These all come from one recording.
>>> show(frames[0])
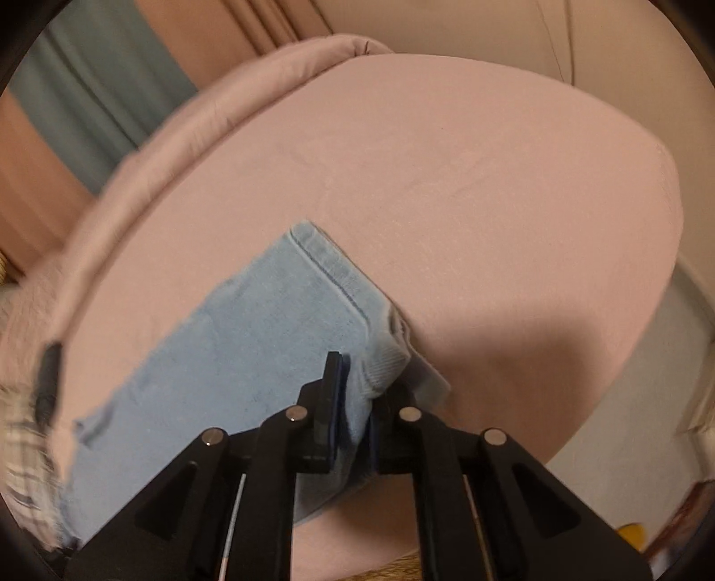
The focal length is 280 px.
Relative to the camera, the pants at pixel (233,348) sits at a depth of 6.4 in.
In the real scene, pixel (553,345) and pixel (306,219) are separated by 7.3 in, point to point.
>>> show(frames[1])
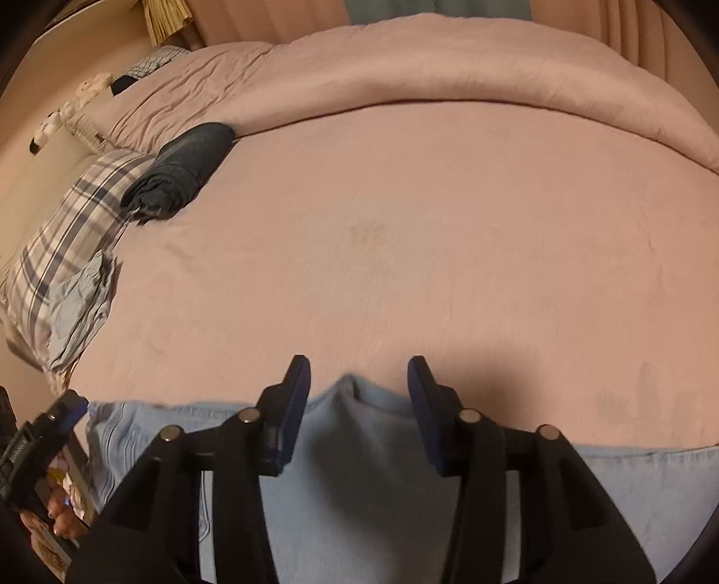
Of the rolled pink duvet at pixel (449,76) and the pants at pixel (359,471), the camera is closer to the pants.
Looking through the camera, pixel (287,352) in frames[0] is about 5.8 in away.
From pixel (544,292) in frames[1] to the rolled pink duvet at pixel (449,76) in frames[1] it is 15.1 in.
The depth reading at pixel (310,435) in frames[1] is 5.9 in.
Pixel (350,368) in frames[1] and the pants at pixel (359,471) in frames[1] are 2.8 in apart.
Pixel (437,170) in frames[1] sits 10.7 in from the camera.
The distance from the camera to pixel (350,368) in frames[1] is 7.1 in.
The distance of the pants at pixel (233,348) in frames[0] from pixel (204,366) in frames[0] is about 1.2 in.
